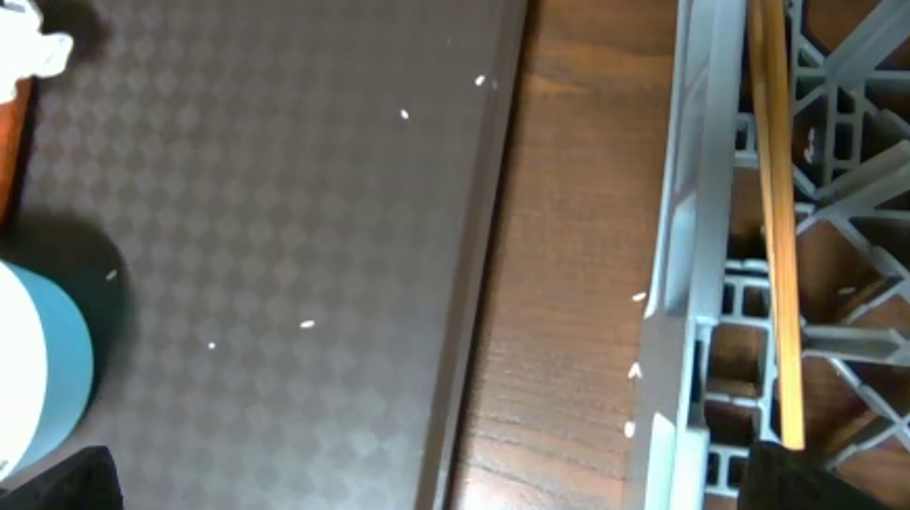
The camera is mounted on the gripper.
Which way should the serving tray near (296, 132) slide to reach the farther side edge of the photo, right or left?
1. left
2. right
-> 2
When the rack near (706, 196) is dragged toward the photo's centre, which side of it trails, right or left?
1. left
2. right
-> 2
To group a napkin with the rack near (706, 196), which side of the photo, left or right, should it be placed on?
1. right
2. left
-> 1
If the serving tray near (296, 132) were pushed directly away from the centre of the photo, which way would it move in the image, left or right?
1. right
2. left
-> 2
